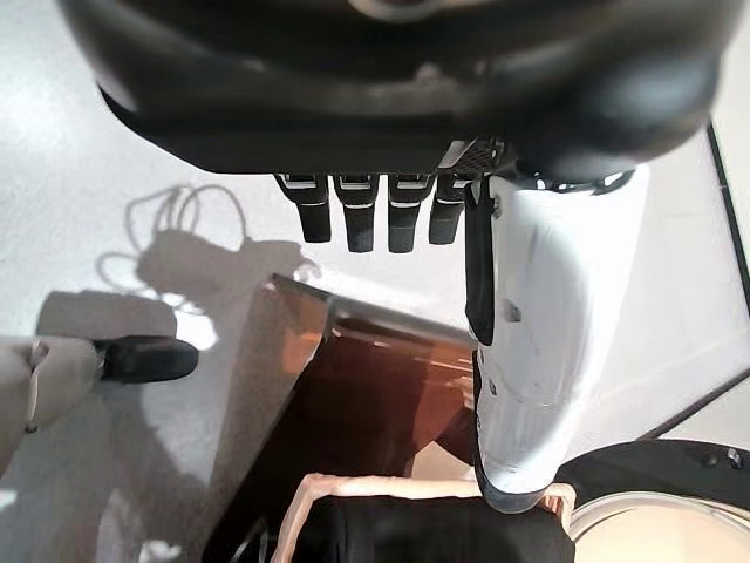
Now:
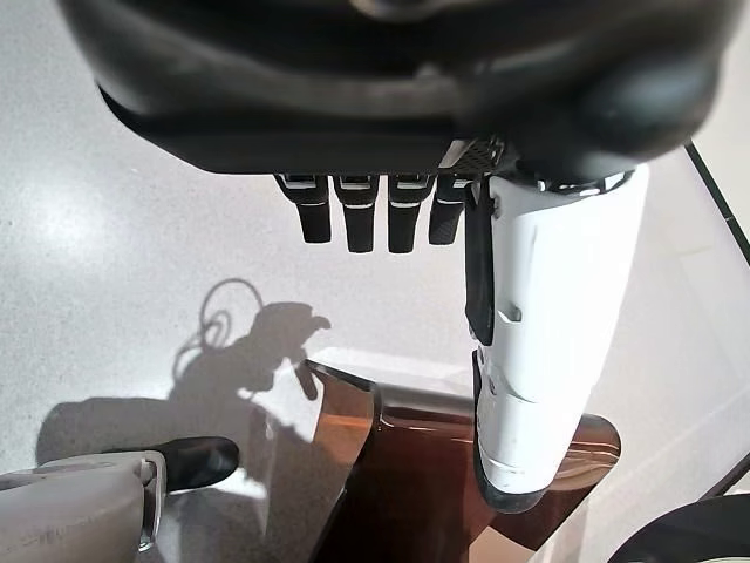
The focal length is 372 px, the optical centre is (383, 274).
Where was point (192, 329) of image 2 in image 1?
[154, 225]
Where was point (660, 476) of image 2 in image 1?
[598, 418]
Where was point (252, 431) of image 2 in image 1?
[216, 337]
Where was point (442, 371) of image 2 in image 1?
[414, 300]
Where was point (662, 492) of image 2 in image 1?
[597, 432]
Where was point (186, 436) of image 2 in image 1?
[145, 333]
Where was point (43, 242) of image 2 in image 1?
out of view
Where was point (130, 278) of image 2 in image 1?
[85, 161]
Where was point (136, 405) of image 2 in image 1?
[91, 296]
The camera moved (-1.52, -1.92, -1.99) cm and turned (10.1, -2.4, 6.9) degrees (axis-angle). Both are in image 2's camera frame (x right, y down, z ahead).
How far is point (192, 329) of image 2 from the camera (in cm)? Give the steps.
Same point in image 1: (154, 225)
Lens distortion: small
Without the rotation = (154, 225) rotated by (-10.1, 2.4, -6.9) degrees = (175, 317)
Parallax in x = 175 - 192 = -17 px
Pixels from centre = 175 - 383 = -208 px
Depth = (focal length · move right - pixels from centre · move ahead) / parallax = (372 · (-1.52) - (-208) · (-1.99)) / (-17) = (-565.44 - 413.92) / (-17) = -979.36 / (-17) = 57.6 cm
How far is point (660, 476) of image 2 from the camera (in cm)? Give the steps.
Same point in image 1: (598, 418)
Lens distortion: small
Without the rotation = (598, 418) rotated by (-10.1, 2.4, -6.9) degrees = (661, 473)
Parallax in y = 473 - 476 = -3 px, too small to triangulate
Depth by eye ≈ 84.8 cm
